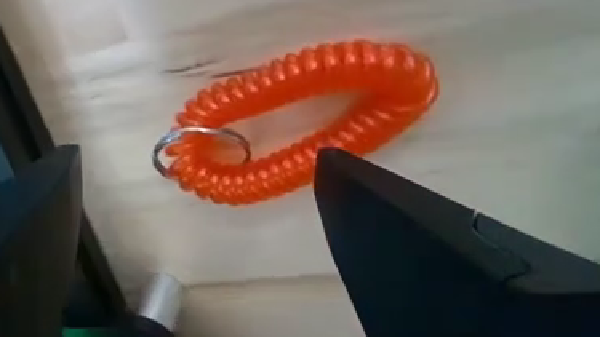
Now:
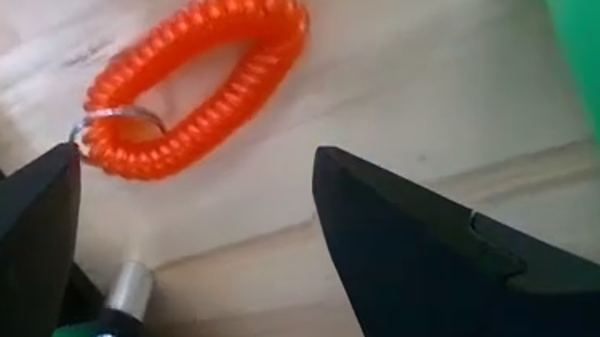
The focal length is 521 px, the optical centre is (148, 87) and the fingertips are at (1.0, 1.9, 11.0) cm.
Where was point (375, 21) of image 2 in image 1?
[500, 103]
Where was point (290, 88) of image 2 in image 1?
[395, 147]
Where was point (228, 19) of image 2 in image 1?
[358, 70]
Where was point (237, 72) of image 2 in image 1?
[346, 120]
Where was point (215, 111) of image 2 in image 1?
[313, 151]
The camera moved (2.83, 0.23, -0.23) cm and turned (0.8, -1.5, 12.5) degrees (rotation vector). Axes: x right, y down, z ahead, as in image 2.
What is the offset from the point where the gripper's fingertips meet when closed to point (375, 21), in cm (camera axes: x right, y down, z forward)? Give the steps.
Same point in image 1: (500, 103)
Lens distortion: small
Corrected for the turn = (500, 103) rotated by (-0.8, 1.5, -12.5) degrees = (516, 31)
Disparity in x = 516 - 375 = 141 px
Pixels from centre = 516 - 148 = 368 px
Depth = (focal length * move right - pixels from centre * move ahead) / disparity = (521 * 2.83 - 368 * (-0.23)) / 141 = (1474.43 - (-84.64)) / 141 = 1559.07 / 141 = 11.1 cm
Right of the camera = (x - centre x) * depth / focal length = (375 - 148) * 11.1 / 521 = 4.8 cm
Down from the camera = (y - centre y) * depth / focal length = (21 - 87) * 11.1 / 521 = -1.4 cm
From the fingertips = (right, down, depth) - fingertips = (4.8, -1.4, 11.1) - (1.0, 1.9, 11.0) = (3.8, -3.3, 0.1) cm
If I closed now, would that point be between the fingertips? no
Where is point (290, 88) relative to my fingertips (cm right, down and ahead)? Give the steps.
Same point in image 1: (395, 147)
Lens distortion: small
Corrected for the turn = (395, 147) rotated by (-0.8, 1.5, -12.5) degrees = (420, 98)
Disparity in x = 420 - 290 = 130 px
Pixels from centre = 420 - 148 = 272 px
Depth = (focal length * move right - pixels from centre * move ahead) / disparity = (521 * 2.83 - 272 * (-0.23)) / 130 = (1474.43 - (-62.56)) / 130 = 1536.99 / 130 = 11.8 cm
Right of the camera = (x - centre x) * depth / focal length = (290 - 148) * 11.8 / 521 = 3.2 cm
Down from the camera = (y - centre y) * depth / focal length = (88 - 87) * 11.8 / 521 = 0.0 cm
From the fingertips = (right, down, depth) - fingertips = (3.2, 0.0, 11.8) - (1.0, 1.9, 11.0) = (2.2, -1.9, 0.8) cm
If I closed now, would that point be between the fingertips? maybe
